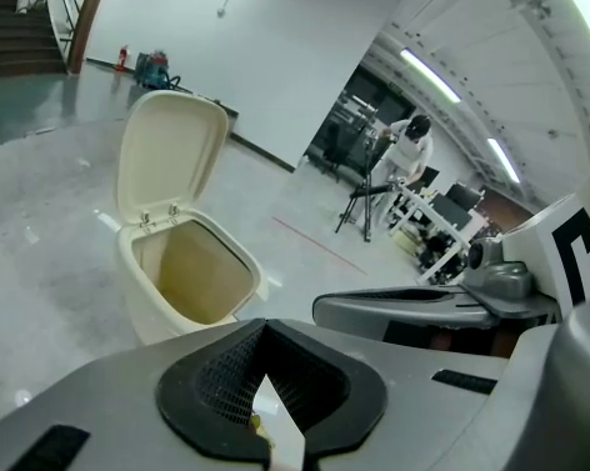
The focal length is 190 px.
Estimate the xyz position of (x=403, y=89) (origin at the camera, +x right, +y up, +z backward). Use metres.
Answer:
(2.420, 3.023, -3.234)

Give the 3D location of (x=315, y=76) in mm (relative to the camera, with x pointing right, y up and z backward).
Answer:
(321, 1902, -1896)

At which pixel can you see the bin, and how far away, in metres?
[150,296], 0.203 metres

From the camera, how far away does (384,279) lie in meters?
1.654

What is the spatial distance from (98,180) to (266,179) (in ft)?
4.688

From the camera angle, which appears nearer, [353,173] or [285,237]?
[285,237]

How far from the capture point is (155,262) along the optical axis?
0.396 m

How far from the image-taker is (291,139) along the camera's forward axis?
230.8cm

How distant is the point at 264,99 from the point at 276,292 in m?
2.321

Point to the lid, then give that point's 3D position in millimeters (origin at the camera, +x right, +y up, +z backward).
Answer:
[169,153], at (-192, 131, -239)

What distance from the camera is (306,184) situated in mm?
2481

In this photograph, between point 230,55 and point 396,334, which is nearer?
point 396,334

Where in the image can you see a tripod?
[369,203]

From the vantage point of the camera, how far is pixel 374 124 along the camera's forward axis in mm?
4080

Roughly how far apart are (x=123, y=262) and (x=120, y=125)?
3.434ft

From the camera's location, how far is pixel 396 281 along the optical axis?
178.4 cm

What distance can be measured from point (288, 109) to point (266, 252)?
6.568 ft

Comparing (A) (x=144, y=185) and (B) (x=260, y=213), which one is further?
(B) (x=260, y=213)

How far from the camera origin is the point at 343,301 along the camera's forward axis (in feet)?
0.398

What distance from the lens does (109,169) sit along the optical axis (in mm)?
714
